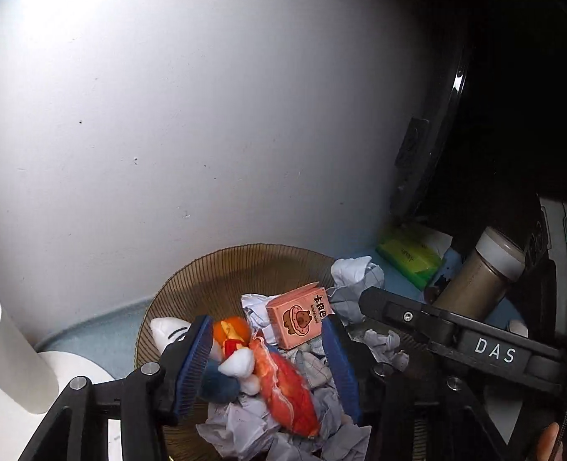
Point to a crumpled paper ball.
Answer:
(355,288)

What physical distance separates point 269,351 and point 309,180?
194 mm

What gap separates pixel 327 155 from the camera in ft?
0.94

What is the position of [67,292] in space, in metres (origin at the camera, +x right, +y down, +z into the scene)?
(-0.189, 0.050, 0.160)

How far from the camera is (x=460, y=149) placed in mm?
220

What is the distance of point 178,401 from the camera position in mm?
58

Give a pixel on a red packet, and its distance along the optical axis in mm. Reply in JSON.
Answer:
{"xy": [289, 392], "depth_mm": 134}

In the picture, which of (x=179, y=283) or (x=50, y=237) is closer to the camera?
(x=50, y=237)

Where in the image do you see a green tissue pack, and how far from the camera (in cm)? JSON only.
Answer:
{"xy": [410, 254], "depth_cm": 46.4}

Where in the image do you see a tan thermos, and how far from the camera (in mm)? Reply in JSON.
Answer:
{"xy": [480, 275], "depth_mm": 214}

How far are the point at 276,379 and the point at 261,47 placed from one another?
24.0 centimetres

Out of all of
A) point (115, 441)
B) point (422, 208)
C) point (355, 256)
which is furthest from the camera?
point (355, 256)

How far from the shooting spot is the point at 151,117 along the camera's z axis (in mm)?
148

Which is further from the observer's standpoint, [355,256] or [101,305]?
[355,256]

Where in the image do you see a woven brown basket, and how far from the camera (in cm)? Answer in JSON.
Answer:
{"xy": [201, 275], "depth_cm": 24.3}

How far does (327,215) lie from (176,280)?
220mm

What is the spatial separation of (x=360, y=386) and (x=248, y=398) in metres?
0.10

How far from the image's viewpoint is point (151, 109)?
0.14m

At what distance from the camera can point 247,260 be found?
28.3cm

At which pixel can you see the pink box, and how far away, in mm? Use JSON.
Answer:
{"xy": [301, 315], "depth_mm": 216}

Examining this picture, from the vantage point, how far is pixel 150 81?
0.13 metres

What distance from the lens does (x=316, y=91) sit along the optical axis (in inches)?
8.83

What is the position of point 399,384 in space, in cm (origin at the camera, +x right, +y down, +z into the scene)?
(3.7, 4.6, 6.3)
